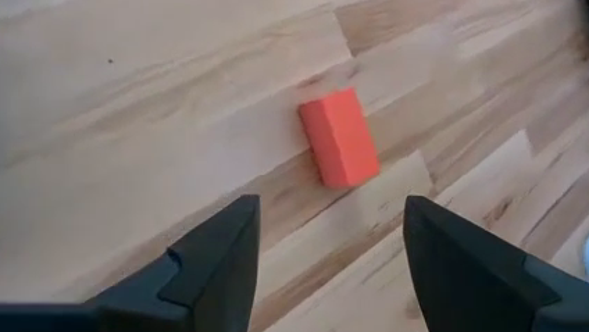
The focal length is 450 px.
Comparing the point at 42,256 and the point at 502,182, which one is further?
the point at 502,182

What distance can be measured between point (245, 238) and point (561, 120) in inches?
19.77

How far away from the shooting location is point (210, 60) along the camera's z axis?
0.277m

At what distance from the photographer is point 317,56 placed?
319 mm

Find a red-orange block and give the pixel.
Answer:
(339, 136)

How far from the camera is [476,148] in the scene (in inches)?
15.93

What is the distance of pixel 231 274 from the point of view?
0.077m

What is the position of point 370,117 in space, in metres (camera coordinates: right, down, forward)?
(0.058, -0.037, 0.342)

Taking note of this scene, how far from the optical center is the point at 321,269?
31.4cm

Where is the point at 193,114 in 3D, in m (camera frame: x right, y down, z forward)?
(-0.061, -0.031, 0.271)

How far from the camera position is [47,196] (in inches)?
9.04

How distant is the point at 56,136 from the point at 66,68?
0.036 metres

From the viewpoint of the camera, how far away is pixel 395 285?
34.7 cm

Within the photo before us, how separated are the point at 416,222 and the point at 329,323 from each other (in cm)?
23.7

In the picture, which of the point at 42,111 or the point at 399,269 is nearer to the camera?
the point at 42,111

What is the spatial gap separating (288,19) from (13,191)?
0.643ft

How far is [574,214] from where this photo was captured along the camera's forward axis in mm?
484

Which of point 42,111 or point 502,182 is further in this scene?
point 502,182
